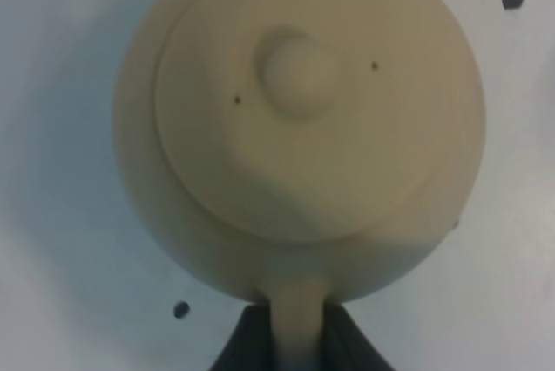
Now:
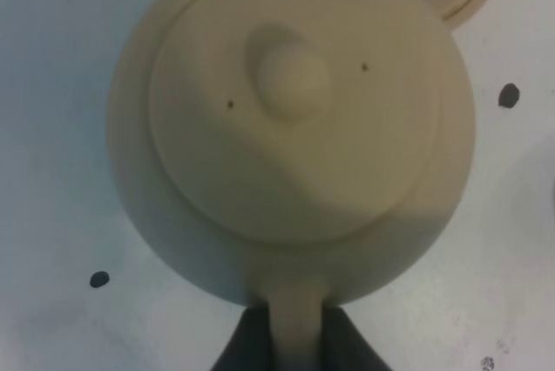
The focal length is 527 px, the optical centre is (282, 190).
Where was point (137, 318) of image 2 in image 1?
[224, 335]
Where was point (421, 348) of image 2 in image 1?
[510, 288]
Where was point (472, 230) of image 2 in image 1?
[523, 150]
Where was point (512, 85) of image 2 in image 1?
out of view
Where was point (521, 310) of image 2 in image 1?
out of view
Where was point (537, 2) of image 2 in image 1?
out of view
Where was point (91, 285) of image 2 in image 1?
[175, 316]
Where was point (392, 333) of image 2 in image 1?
[473, 282]
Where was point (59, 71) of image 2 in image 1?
[81, 139]
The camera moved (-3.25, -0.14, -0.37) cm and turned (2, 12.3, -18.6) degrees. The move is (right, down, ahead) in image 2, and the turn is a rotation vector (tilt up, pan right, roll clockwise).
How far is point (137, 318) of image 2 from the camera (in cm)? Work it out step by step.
Match in image 1: (224, 335)
Lens distortion: small
Corrected for the turn = (224, 335) rotated by (-2, -12.3, 18.6) degrees = (55, 317)
Parallax in x = 55 - 137 = -82 px
Pixels from centre = 55 - 282 = -227 px
Depth = (focal length · move right - pixels from centre · move ahead) / parallax = (527 · (-3.25) - (-227) · (-0.37)) / (-82) = (-1712.75 - 83.99) / (-82) = -1796.74 / (-82) = 21.9 cm
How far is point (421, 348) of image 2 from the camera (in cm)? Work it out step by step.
Match in image 1: (510, 288)
Lens distortion: small
Corrected for the turn = (510, 288) rotated by (-2, -12.3, 18.6) degrees = (346, 347)
Parallax in x = 346 - 421 = -75 px
Pixels from centre = 346 - 282 = 64 px
Depth = (focal length · move right - pixels from centre · move ahead) / parallax = (527 · (-3.25) - 64 · (-0.37)) / (-75) = (-1712.75 - (-23.68)) / (-75) = -1689.07 / (-75) = 22.5 cm
